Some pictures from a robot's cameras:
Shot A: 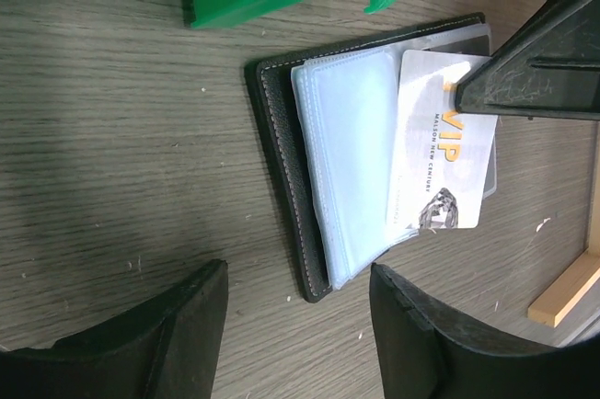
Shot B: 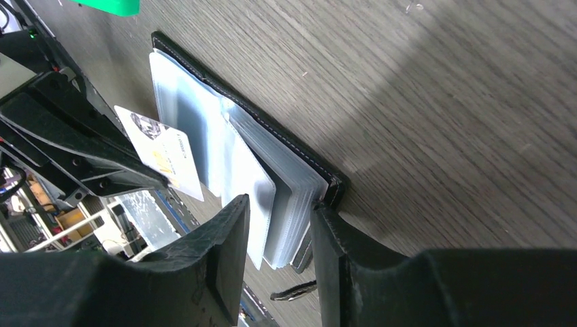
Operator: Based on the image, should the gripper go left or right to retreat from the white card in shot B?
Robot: right
